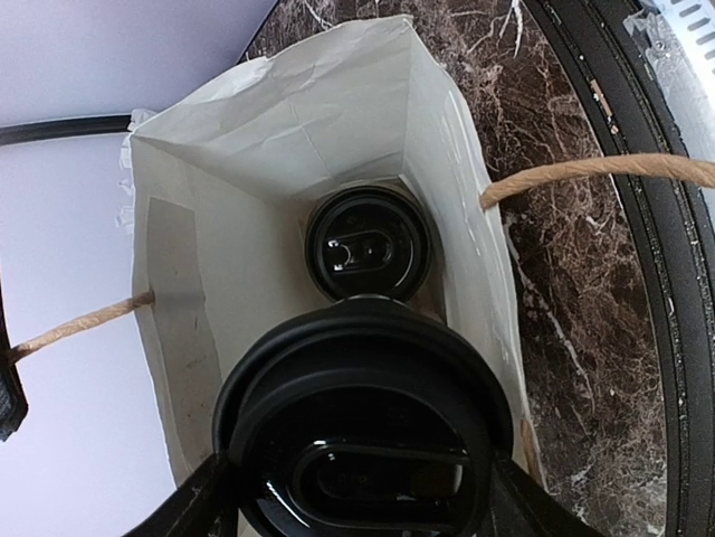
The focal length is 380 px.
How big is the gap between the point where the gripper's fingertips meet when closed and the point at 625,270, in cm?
23.8

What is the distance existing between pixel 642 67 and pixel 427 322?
246 mm

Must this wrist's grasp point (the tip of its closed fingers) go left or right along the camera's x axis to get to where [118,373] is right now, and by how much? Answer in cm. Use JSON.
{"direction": "left", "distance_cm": 43.9}

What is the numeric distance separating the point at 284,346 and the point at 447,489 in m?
0.06

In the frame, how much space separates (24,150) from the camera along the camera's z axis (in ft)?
1.93

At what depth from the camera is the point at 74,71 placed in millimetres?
527

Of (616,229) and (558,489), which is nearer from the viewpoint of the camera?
(616,229)

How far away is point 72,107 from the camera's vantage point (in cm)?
62.0

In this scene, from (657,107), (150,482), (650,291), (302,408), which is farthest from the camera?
(150,482)

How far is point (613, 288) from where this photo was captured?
0.754ft

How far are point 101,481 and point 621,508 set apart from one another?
79.3cm

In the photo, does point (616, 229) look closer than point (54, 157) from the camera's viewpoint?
Yes

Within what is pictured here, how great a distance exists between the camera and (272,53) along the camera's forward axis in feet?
1.69

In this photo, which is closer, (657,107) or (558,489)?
(657,107)

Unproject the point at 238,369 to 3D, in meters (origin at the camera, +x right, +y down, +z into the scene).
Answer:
(-0.028, 0.026, 0.094)

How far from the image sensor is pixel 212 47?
0.63 m

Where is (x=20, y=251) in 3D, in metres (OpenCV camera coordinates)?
(-0.637, -0.037, 0.555)

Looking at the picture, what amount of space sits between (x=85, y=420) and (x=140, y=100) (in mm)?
667

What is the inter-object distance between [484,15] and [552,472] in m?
0.41

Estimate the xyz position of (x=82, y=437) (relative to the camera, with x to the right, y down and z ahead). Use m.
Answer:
(-0.494, 0.312, 0.546)

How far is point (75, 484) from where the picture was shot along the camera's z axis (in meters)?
0.51

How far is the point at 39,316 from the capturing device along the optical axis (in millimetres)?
556

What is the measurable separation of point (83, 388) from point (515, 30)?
81.9 cm

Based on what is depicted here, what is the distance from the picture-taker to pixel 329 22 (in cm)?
40.7

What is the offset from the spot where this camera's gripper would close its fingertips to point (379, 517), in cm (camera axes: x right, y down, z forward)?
(0.6, 1.0, -0.7)

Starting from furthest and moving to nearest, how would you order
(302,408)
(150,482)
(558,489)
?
(150,482) → (558,489) → (302,408)

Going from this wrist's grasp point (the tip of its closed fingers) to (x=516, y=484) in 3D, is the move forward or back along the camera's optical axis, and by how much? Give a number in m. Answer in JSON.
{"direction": "back", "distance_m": 0.025}
